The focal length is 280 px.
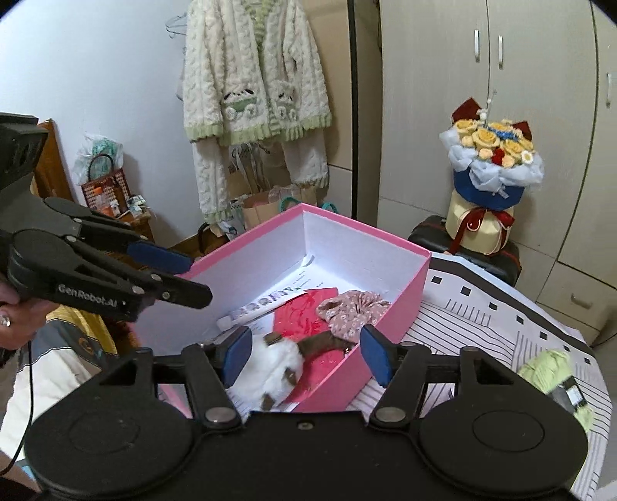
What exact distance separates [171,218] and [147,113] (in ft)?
2.048

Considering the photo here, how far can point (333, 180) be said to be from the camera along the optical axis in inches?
50.97

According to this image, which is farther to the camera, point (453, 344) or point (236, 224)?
point (236, 224)

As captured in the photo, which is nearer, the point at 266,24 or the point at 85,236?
the point at 85,236

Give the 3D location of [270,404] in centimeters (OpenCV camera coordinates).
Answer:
(-3.3, 13.3, 25.6)

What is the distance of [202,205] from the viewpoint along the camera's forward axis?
40.97 inches

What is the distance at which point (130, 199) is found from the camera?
114.1 cm

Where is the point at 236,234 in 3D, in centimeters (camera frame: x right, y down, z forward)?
(-33.5, -16.7, 138.6)

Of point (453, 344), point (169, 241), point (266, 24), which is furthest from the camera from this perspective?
point (169, 241)

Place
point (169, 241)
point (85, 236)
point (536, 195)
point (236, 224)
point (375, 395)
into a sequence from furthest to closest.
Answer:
1. point (169, 241)
2. point (236, 224)
3. point (536, 195)
4. point (375, 395)
5. point (85, 236)

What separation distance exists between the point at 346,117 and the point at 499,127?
68.9cm

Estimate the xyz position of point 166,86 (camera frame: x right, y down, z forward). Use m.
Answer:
(-0.703, -0.926, 1.127)

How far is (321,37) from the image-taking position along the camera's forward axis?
89.5cm

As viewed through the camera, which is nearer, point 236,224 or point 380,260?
point 380,260

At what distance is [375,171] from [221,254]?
1.033 m

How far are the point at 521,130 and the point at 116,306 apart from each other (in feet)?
2.748

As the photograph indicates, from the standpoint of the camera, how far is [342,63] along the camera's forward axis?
0.921 meters

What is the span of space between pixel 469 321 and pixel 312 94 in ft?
3.147

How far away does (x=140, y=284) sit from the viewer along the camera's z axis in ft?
0.486

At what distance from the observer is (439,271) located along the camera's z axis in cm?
45.8

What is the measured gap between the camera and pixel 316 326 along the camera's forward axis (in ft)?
1.209

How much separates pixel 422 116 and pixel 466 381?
945 millimetres

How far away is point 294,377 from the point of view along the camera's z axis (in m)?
0.267
